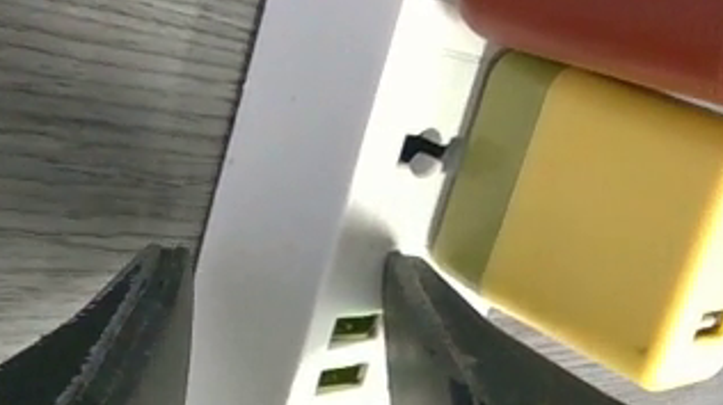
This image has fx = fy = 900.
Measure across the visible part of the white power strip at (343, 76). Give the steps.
Real span ≈ 3.7 cm
Edge pixels: (253, 59), (466, 100)
Span in the image = √((466 − 253)² + (100 − 59)²) = 217 px
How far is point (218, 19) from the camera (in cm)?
15.0
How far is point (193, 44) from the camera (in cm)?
14.9
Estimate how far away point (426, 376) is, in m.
0.10
